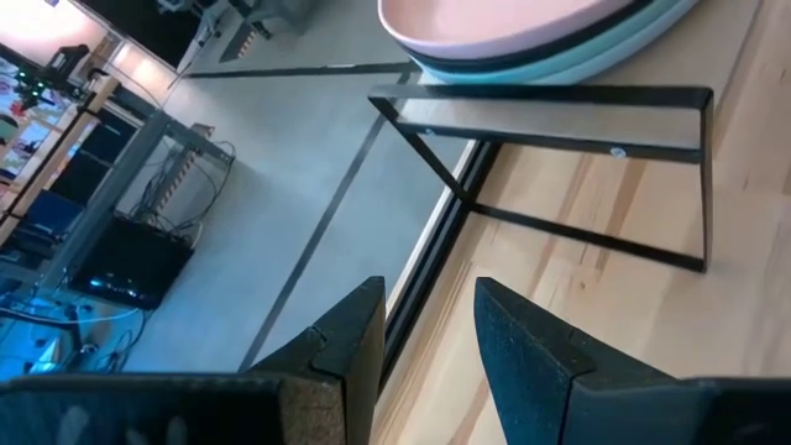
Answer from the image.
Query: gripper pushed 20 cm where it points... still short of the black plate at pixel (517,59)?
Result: no
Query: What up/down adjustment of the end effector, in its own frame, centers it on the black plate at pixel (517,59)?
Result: 6.5 cm up
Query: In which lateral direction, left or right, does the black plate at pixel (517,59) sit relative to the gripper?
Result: right
